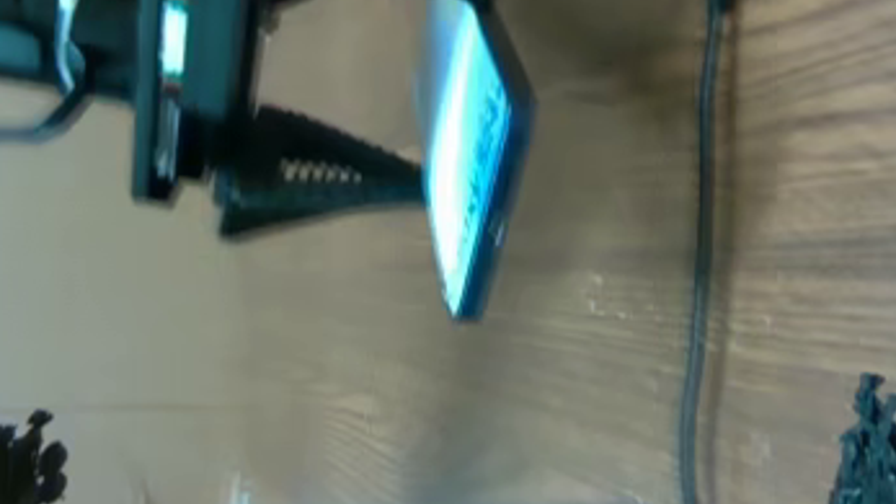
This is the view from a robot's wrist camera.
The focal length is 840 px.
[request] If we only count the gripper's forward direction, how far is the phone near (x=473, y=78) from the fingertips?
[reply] 15.7 centimeters ahead.
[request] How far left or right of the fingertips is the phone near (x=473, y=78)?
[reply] Maybe 0.9 centimeters to the right.
